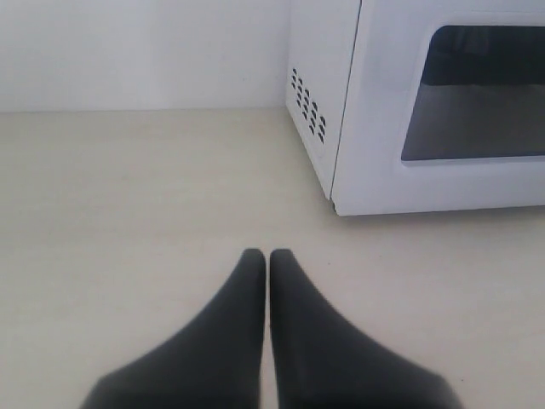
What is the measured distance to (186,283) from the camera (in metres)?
0.362

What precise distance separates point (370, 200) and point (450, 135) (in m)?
0.093

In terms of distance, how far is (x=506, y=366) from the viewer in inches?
11.92

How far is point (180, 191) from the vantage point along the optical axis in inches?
18.82

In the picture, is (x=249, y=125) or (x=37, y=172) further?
(x=249, y=125)

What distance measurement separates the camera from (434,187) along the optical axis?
16.15 inches

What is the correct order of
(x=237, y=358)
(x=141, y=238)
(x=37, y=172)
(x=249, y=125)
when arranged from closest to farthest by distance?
(x=237, y=358) → (x=141, y=238) → (x=37, y=172) → (x=249, y=125)

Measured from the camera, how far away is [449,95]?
359mm

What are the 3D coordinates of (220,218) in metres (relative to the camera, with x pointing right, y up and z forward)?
(-0.053, -0.034, 0.437)

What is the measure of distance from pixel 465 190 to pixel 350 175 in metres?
0.119

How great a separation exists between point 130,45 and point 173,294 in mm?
389

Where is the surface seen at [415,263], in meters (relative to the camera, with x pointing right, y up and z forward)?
(0.134, -0.072, 0.389)

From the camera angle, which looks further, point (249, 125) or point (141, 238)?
point (249, 125)

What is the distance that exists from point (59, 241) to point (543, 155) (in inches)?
18.49

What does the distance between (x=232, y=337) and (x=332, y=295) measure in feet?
0.977

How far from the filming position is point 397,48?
328 millimetres

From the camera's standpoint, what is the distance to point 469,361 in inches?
12.02

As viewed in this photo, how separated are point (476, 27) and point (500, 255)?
21.1 cm

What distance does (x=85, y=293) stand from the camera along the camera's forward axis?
350mm

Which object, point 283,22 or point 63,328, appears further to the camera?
point 283,22

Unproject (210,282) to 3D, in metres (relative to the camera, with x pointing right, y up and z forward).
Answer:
(-0.052, -0.084, 0.362)

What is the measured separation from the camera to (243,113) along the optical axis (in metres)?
0.662

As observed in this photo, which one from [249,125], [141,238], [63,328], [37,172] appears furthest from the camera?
[249,125]
